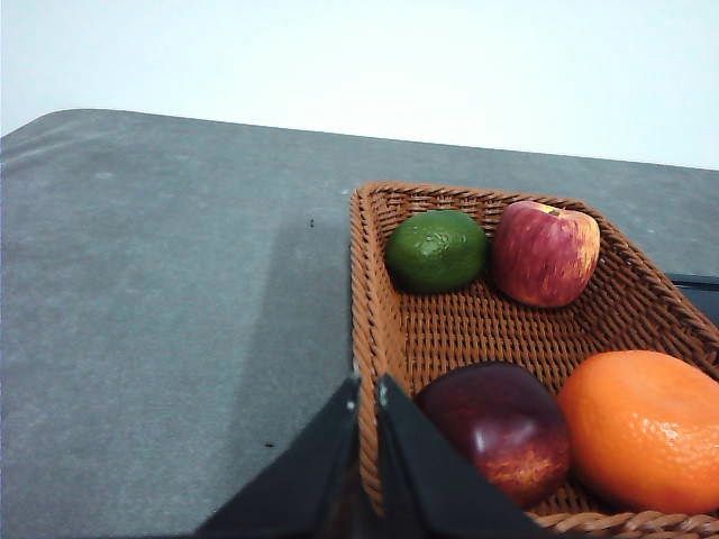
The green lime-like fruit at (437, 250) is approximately 0.070 meters in width.
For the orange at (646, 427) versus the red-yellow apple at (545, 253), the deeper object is the red-yellow apple.
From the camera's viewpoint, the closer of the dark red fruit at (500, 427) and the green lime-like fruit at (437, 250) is the dark red fruit.
